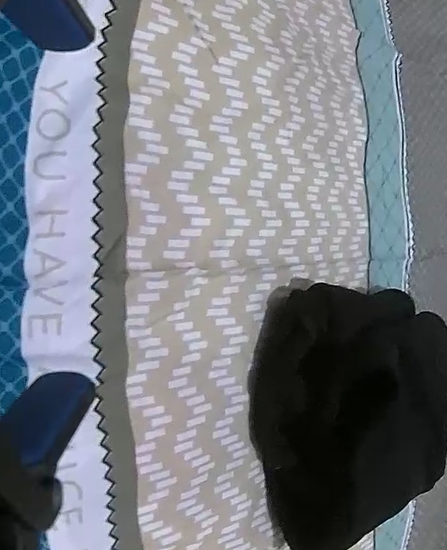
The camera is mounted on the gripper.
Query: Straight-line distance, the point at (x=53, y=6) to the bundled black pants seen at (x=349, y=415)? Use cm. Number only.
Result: 29.6
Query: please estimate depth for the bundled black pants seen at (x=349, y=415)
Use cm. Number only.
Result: 32.3
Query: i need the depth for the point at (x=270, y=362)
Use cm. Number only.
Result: 34.3
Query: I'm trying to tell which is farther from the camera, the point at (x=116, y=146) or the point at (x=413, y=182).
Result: point at (x=413, y=182)
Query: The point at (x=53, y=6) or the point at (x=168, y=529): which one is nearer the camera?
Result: point at (x=53, y=6)
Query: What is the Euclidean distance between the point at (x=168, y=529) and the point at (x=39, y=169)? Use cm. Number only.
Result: 22.5
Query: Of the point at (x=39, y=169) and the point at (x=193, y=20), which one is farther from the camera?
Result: point at (x=193, y=20)
